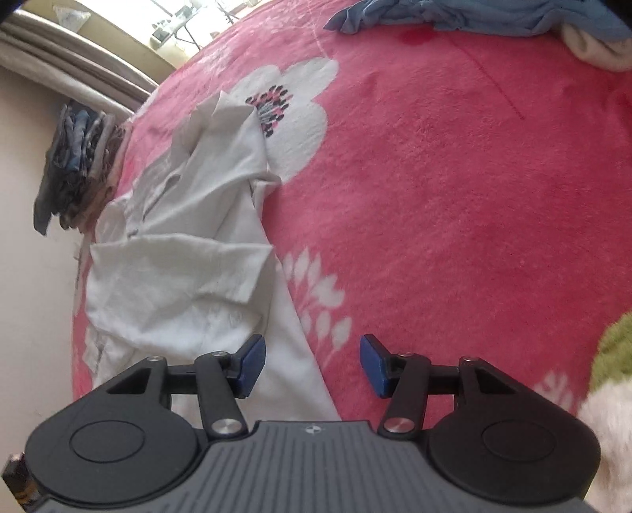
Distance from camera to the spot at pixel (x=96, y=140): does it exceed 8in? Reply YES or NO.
YES
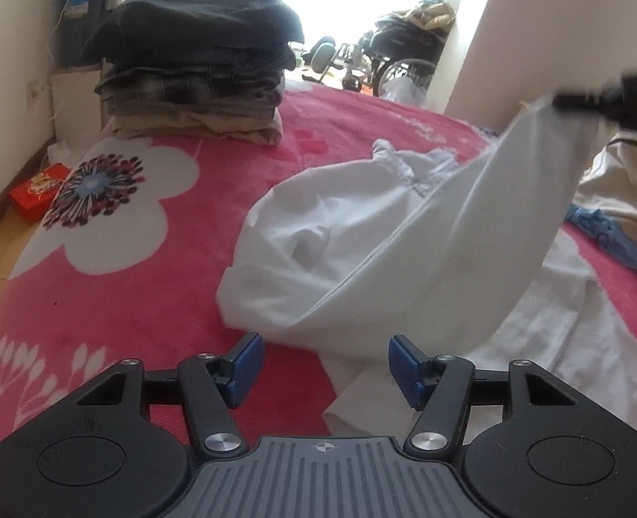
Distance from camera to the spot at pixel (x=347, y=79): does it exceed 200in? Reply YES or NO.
NO
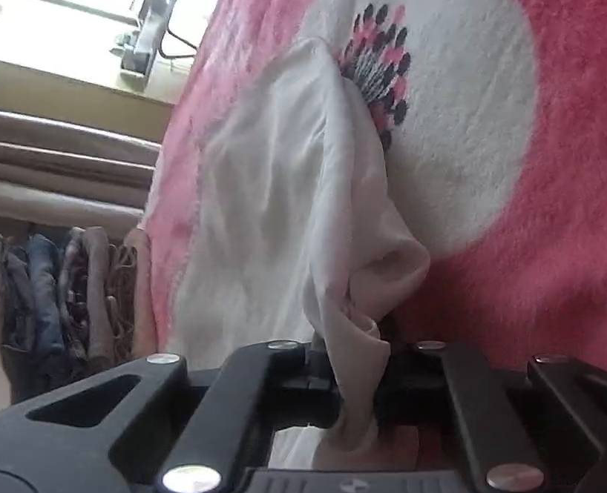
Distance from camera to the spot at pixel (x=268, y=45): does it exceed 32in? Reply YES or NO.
NO
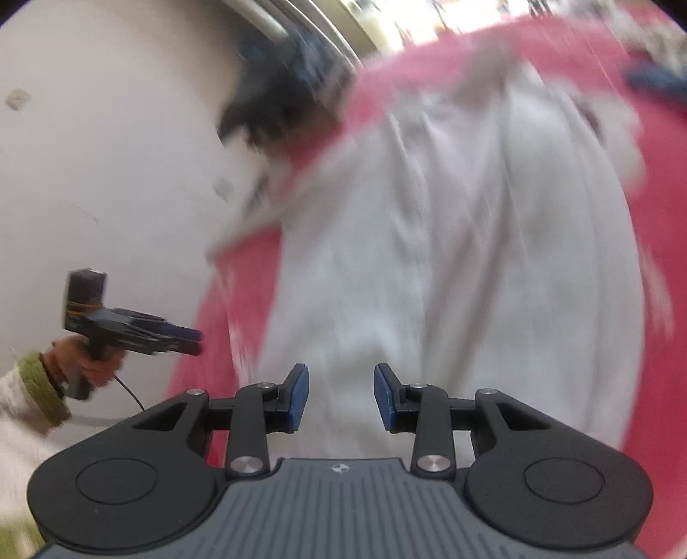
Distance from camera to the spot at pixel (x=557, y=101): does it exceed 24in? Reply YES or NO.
NO
